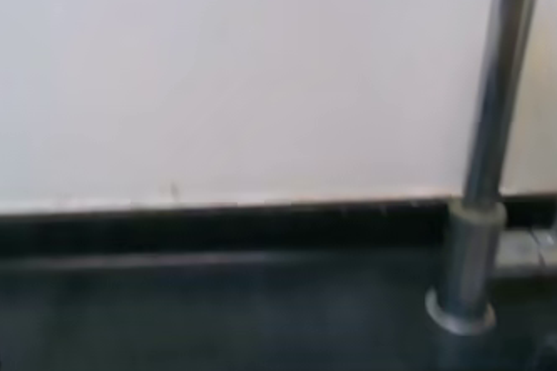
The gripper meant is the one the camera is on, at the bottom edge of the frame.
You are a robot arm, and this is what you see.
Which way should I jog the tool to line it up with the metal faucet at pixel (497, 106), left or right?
Should be right.
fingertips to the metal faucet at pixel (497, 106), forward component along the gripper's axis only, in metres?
It's 0.264 m.
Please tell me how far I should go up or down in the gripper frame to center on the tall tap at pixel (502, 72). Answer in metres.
The gripper's vertical error to the tall tap at pixel (502, 72), expressed in its own frame, is 0.039 m down.
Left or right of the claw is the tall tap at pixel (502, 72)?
Easy: right.
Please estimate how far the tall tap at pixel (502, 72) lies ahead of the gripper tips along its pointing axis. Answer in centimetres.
26.6 cm from the fingertips.
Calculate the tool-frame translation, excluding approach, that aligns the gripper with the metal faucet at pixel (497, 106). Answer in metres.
Shift 0.149 m to the right and 0.061 m down.
